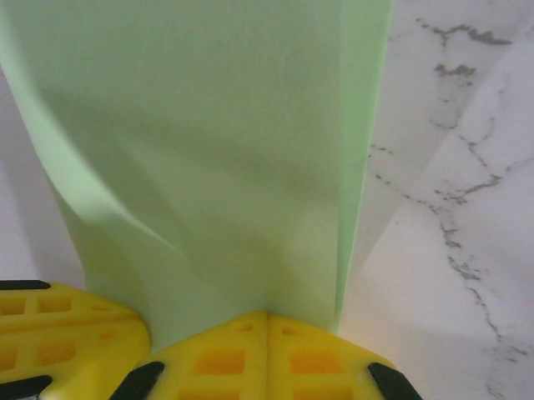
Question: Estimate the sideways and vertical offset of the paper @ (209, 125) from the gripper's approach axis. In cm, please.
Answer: Left 1.7 cm and up 5.3 cm

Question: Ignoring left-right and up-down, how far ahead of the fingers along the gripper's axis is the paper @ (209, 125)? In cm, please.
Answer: 2.0 cm

